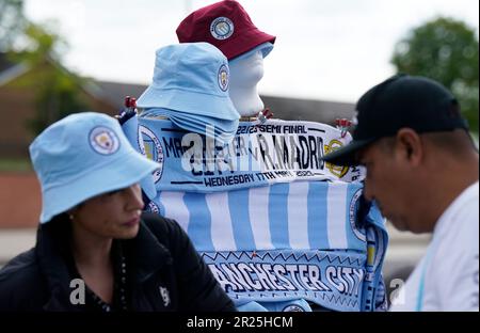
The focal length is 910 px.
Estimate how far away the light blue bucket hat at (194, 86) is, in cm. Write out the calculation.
Endpoints: (136, 103), (233, 103)
Actual size ≈ 35.4 cm
Apparent size = 233 - 136 = 97 px
Distance = focal length * actual size / apparent size = 910 * 35.4 / 97 = 332.1 cm
